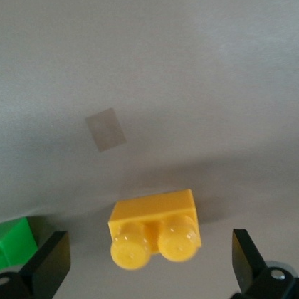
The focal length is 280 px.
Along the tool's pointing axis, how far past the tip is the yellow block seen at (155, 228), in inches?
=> 1.3 inches.
